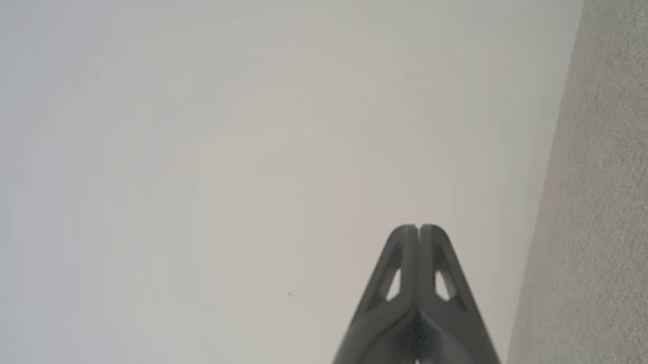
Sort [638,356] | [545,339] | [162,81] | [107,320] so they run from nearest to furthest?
[638,356], [545,339], [162,81], [107,320]

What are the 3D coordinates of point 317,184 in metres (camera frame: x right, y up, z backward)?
(-0.006, -0.003, -0.607)

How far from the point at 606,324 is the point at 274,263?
0.472 m

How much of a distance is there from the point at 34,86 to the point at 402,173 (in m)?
0.422

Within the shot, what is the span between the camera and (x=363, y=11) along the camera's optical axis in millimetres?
506

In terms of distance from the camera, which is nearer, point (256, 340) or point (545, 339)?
point (545, 339)

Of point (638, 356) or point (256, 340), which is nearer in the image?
point (638, 356)

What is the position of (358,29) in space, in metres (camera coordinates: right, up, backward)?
(0.038, 0.168, -0.515)

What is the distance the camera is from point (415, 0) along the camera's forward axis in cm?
49.7

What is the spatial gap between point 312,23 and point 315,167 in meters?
0.173

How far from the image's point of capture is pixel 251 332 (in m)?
0.734

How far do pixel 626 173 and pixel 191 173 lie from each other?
19.72 inches

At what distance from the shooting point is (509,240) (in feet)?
2.102

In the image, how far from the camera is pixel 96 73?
564 millimetres

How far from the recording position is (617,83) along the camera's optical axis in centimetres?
24.3

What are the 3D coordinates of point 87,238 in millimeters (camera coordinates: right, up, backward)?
(-295, -70, -670)

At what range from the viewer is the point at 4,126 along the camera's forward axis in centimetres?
60.3

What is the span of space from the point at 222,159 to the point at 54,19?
224 millimetres

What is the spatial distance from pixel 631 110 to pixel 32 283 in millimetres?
747

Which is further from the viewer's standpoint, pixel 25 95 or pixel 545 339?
pixel 25 95

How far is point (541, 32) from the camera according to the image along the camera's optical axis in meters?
0.501

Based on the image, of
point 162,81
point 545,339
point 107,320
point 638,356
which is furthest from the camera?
point 107,320

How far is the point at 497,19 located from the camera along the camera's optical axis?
49.8 cm
